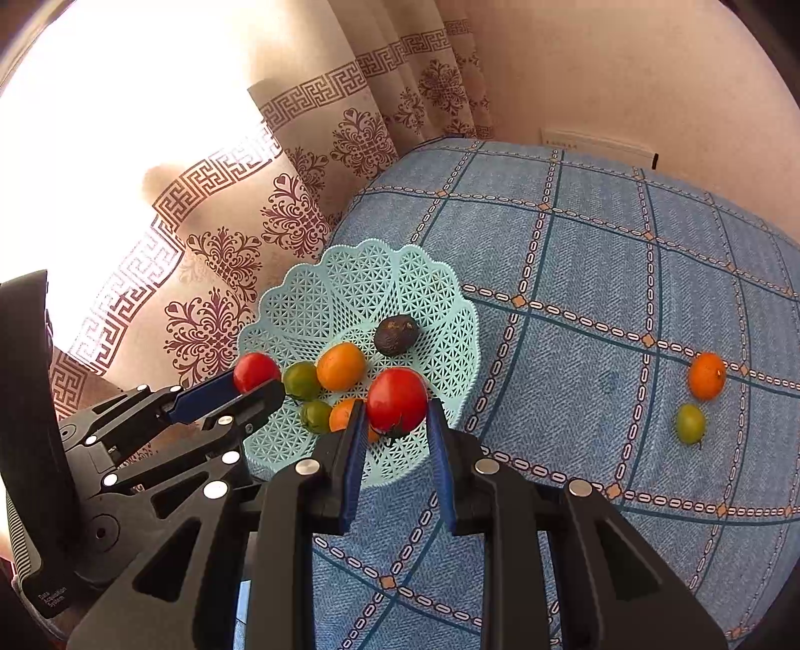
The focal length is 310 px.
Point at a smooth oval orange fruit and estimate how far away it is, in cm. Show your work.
Pixel: (343, 366)
Opposite edges: (326, 351), (356, 383)
Span in pixels = √((356 - 326)² + (383 - 351)²) = 44 px
True span ≈ 3.6 cm
Distance = focal length · true span / span in pixels = 310 · 3.6 / 44 = 25.4 cm
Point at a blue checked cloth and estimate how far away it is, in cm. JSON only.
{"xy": [598, 274], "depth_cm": 24.3}
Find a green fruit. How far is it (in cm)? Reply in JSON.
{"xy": [301, 382], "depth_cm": 25.3}
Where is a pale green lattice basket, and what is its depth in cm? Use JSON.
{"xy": [334, 301], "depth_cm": 30.2}
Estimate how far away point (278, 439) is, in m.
0.234
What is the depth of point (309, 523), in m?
0.067
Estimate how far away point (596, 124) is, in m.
0.663
